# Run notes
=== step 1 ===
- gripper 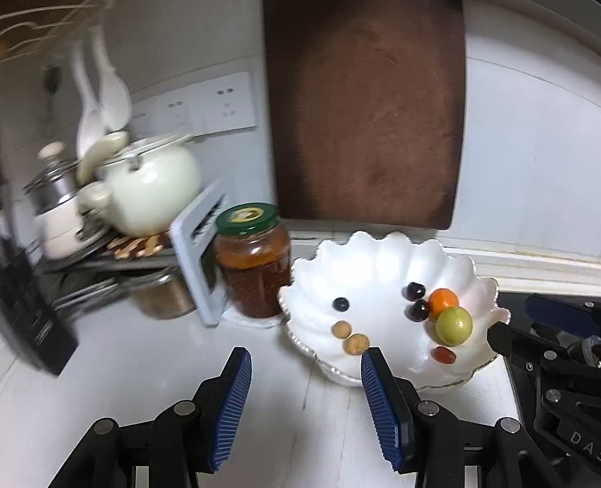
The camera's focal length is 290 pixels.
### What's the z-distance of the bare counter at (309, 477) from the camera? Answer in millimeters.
199 millimeters

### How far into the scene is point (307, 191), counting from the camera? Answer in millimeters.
417 millimeters

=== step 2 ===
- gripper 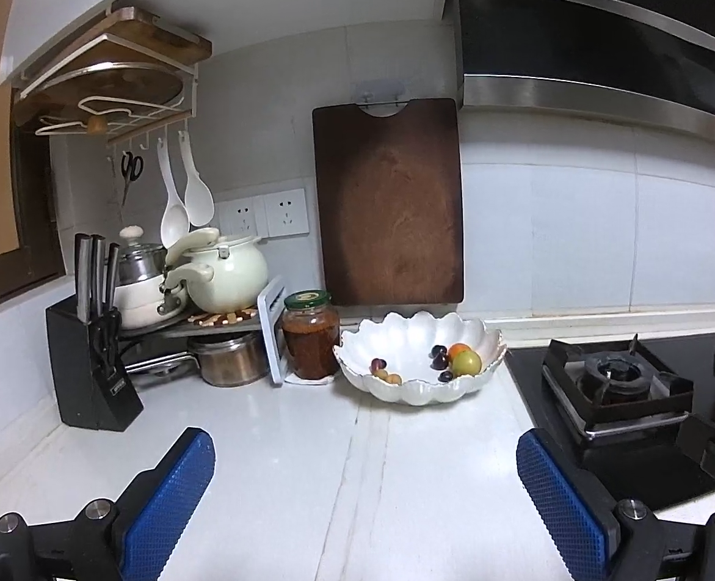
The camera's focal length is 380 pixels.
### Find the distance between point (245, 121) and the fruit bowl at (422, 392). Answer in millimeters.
610 millimeters

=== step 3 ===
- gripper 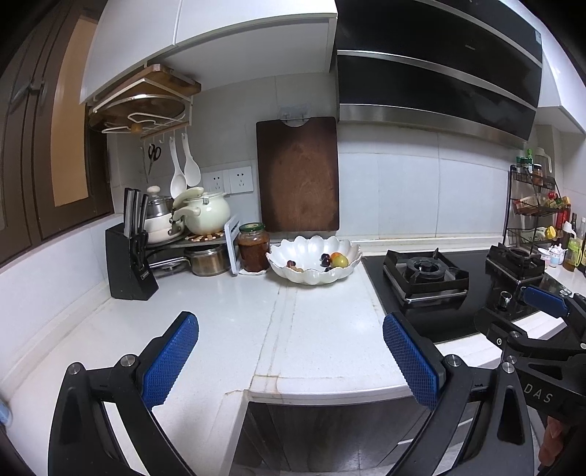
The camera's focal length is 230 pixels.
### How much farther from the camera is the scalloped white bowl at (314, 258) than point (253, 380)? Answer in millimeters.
435 millimeters

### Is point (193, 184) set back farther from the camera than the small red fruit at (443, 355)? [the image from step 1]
Yes

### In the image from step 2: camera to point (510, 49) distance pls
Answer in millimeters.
469 millimeters

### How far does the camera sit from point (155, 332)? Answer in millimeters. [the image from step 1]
385 millimeters

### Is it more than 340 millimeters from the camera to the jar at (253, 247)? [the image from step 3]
Yes

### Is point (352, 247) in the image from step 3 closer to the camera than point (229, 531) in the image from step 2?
No

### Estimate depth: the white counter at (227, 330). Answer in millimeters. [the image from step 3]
449 millimeters

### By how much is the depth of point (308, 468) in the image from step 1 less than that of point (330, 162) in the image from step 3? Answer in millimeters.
476 millimeters

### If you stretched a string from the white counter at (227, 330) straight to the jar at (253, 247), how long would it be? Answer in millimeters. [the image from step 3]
287 millimeters

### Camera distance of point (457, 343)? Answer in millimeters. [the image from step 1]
290 millimeters

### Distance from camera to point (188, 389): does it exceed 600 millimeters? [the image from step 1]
No

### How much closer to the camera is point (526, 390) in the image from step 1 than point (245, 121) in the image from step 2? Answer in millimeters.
456 millimeters

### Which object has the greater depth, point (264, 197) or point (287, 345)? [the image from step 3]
Point (264, 197)

